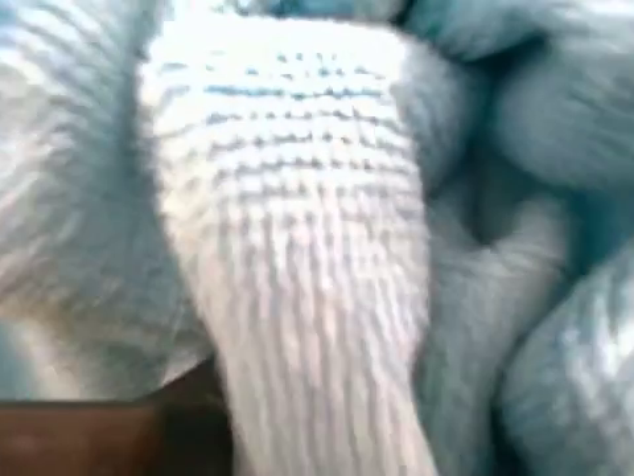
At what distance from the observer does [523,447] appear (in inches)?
2.37

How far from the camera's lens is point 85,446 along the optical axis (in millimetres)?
36

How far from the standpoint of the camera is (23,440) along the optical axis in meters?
0.036

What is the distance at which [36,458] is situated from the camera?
0.038m
